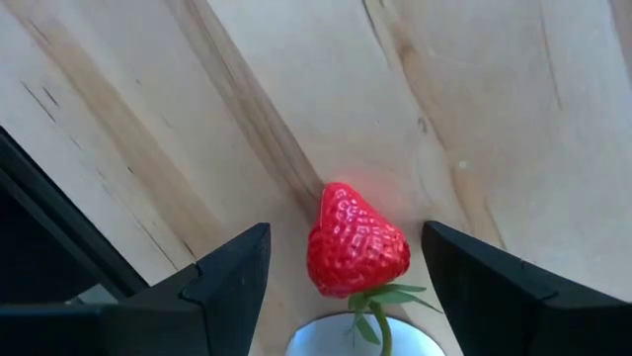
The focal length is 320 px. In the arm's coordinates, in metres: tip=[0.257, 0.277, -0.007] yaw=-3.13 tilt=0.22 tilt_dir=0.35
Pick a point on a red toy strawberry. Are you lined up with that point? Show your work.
Red toy strawberry: pixel (357, 245)
Going straight down, the gripper lands at: (353, 232)
Gap right in the image ≈ 0.003 m
Gap up in the image ≈ 0.009 m (measured parallel to the ground, though from here the point appears below the landing spot)
Image right, in the arm's axes = (cos(yaw), sin(yaw)) = (cos(-3.13), sin(-3.13)) = (-1.000, -0.012)
Image up, in the arm's axes = (-sin(yaw), cos(yaw)) = (0.012, -1.000)
Move = gap right × image right + gap up × image up = 0.003 × (-1.000, -0.012) + 0.009 × (0.012, -1.000) = (-0.003, -0.009) m
Goal = tip + move = (0.257, 0.277) + (-0.003, -0.009) = (0.254, 0.268) m
Length of the move = √((-0.003)² + (-0.009)²) = 0.009 m
Lined up (within 0.02 m)? 0.009 < 0.02, so yes
